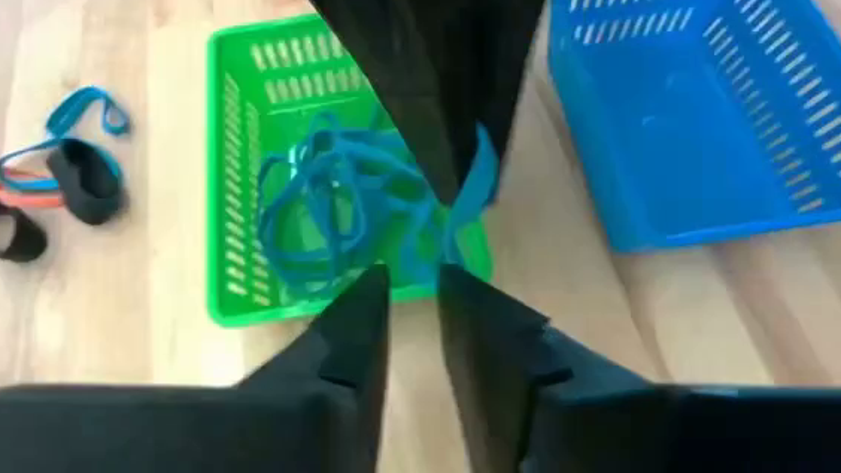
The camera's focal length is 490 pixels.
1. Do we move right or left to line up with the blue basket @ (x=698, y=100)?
Going by the photo, right.
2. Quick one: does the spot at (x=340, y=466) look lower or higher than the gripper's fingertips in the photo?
The spot at (x=340, y=466) is lower in the photo.
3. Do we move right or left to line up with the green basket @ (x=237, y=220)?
Going by the photo, left.
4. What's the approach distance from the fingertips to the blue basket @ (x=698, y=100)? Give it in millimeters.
About 177 millimeters.
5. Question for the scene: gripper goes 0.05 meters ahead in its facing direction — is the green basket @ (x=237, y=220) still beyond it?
Yes.
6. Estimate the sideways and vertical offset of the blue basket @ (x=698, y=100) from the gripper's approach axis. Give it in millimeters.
You'd move 172 millimeters right and 21 millimeters up.
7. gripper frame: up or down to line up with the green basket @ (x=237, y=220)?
Move the gripper down.
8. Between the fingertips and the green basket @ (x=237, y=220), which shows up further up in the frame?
The green basket @ (x=237, y=220) is further up in the frame.
